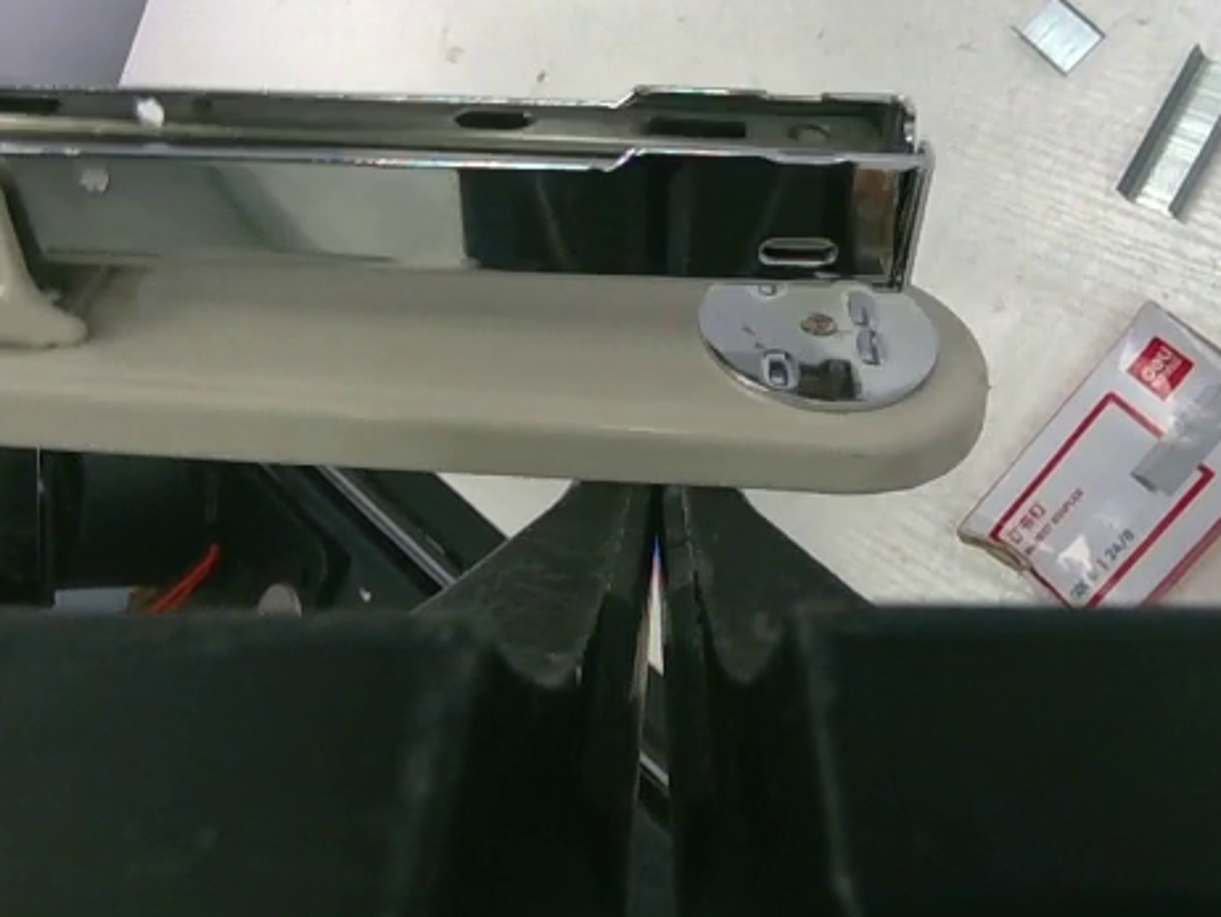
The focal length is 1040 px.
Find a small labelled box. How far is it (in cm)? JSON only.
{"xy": [1172, 434], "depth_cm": 21.1}
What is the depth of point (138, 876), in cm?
2.8
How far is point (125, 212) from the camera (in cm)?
9.6
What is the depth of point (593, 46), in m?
0.352
